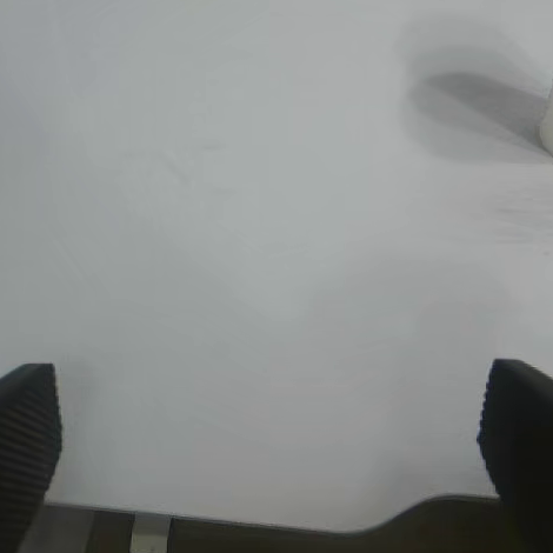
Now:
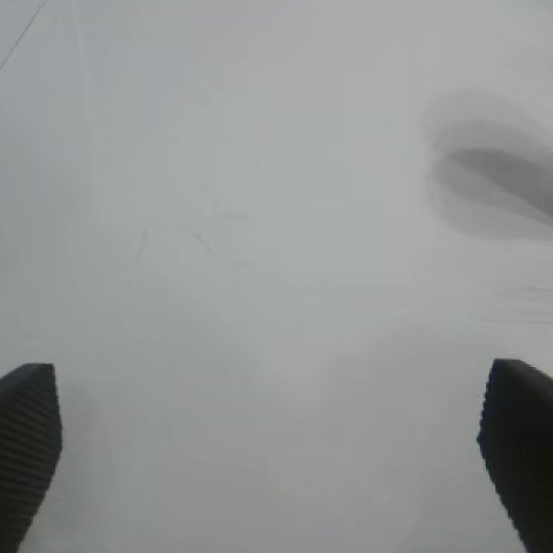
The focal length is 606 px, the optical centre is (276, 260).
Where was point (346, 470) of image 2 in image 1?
[325, 388]
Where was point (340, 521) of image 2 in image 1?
[321, 435]
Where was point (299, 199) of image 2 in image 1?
[274, 127]
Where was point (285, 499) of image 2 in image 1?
[267, 417]
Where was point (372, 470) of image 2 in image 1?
[350, 387]
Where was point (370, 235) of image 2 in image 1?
[346, 162]
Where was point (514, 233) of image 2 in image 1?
[488, 157]
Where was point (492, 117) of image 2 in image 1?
[468, 39]
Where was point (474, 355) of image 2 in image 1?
[448, 277]
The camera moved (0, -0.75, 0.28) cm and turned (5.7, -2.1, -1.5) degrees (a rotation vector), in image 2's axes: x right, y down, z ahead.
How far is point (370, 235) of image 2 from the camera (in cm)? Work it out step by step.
Match in image 1: (346, 162)
Lens distortion: small
Without the rotation = (346, 162) rotated by (-5.7, 2.1, 1.5) degrees = (369, 225)
Shift in y = 225 - 235 = -10 px
Pixels from centre = 225 - 260 = -35 px
Depth = (focal length * move down - pixels from centre * move ahead) / shift = (606 * (-0.75) - (-35) * 0.28) / (-10) = (-454.5 - (-9.8)) / (-10) = -444.7 / (-10) = 44.5 cm
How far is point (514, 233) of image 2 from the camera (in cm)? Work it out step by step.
Match in image 1: (488, 157)
Lens distortion: small
Without the rotation = (488, 157) rotated by (-5.7, 2.1, 1.5) degrees = (513, 223)
Shift in y = 223 - 233 = -10 px
Pixels from centre = 223 - 260 = -37 px
Depth = (focal length * move down - pixels from centre * move ahead) / shift = (606 * (-0.75) - (-37) * 0.28) / (-10) = (-454.5 - (-10.36)) / (-10) = -444.14 / (-10) = 44.4 cm
